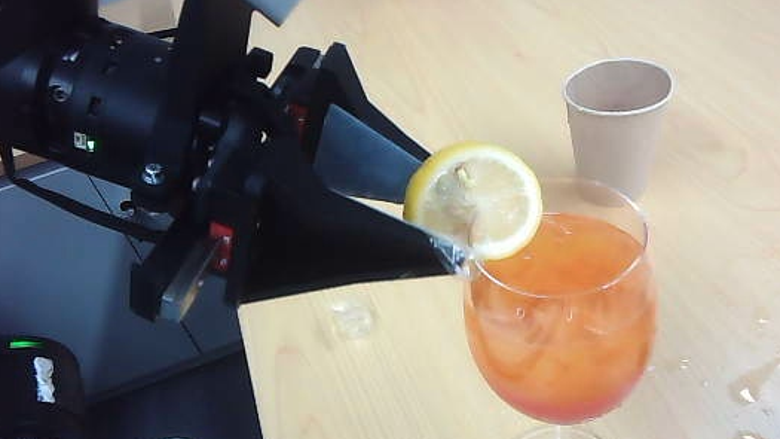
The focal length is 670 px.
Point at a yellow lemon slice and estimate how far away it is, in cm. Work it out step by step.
Location: (477, 198)
Edges: (423, 164), (536, 233)
Size in pixels = sqrt((536 - 423)^2 + (233 - 164)^2) = 132 px
Actual size ≈ 4.9 cm
Depth = focal length * actual size / size in pixels = 670 * 4.9 / 132 = 24.9 cm
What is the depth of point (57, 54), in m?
0.220
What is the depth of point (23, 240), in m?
1.091
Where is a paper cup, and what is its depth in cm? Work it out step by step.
Location: (617, 119)
Edges: (566, 106), (654, 133)
Size in pixels = sqrt((654 - 566)^2 + (133 - 106)^2) = 92 px
Actual size ≈ 6.5 cm
Depth = focal length * actual size / size in pixels = 670 * 6.5 / 92 = 47.3 cm
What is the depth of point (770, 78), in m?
0.617
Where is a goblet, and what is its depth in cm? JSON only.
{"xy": [560, 302], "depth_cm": 23.3}
